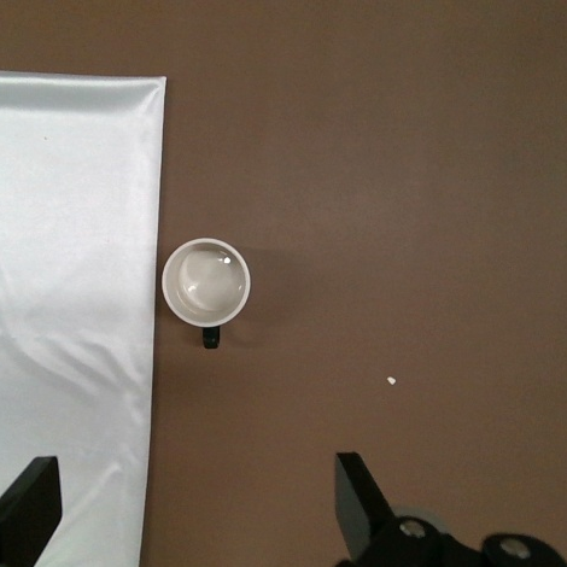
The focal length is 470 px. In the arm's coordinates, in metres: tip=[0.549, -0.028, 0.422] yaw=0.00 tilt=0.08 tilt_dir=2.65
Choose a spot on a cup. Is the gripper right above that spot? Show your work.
Cup: pixel (206, 278)
Where the gripper would land: (242, 312)
Error right in the picture ≈ -0.043 m
Error up in the picture ≈ 0.044 m
Picture right, in the arm's axes = (cos(yaw), sin(yaw)) = (cos(0.00), sin(0.00)) = (1.000, 0.000)
Picture up, in the arm's axes = (-sin(yaw), cos(yaw)) = (0.000, 1.000)
Move = error right * picture right + error up * picture up = -0.043 * (1.000, 0.000) + 0.044 * (0.000, 1.000) = (-0.043, 0.044) m
Goal = tip + move = (0.549, -0.028) + (-0.043, 0.044) = (0.506, 0.016) m
Length of the move = sqrt((-0.043)^2 + 0.044^2) = 0.062 m
Lined up (within 0.02 m)? 0.062 >= 0.02, so no
